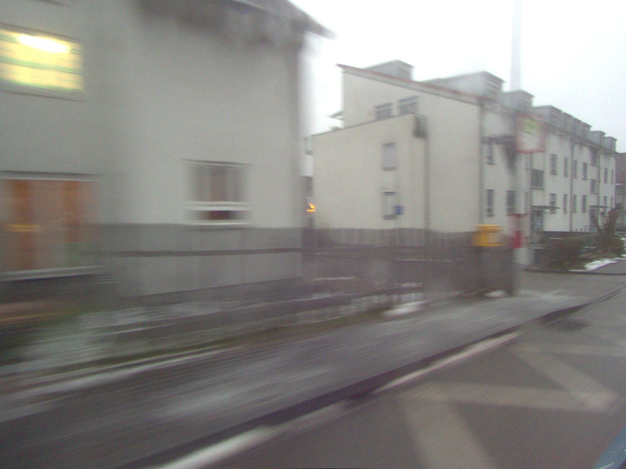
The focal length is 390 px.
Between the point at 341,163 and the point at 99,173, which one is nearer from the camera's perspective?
the point at 99,173

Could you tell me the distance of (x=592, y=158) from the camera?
33.5 meters

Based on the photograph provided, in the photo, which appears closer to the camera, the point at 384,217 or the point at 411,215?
the point at 411,215

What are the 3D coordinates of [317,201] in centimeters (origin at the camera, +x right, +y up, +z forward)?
(33, 226, 2747)

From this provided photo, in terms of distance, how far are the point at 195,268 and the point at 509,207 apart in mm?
22203

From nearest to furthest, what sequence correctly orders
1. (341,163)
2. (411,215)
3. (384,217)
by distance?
(411,215), (384,217), (341,163)

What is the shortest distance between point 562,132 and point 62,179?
103ft

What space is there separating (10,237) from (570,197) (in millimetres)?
34211

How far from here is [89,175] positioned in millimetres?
8736

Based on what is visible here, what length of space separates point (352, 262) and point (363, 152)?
19.2 metres

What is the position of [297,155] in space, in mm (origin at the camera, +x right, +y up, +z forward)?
(-292, 1520, 7770)

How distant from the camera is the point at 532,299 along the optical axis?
7591 millimetres

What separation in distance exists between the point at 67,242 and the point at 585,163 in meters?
37.7

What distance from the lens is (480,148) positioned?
19.8 m

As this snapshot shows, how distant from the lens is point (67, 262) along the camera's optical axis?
8.71 m

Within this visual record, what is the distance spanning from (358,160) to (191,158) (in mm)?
18501

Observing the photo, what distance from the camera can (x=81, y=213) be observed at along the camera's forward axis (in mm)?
8852

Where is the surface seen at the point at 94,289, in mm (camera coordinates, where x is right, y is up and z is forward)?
(-1976, -484, 3624)

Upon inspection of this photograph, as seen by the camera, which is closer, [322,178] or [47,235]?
[47,235]

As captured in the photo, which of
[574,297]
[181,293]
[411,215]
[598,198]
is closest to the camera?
[181,293]

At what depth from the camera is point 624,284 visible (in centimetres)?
1039

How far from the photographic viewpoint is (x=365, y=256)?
5785mm

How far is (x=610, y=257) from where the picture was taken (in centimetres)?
1769
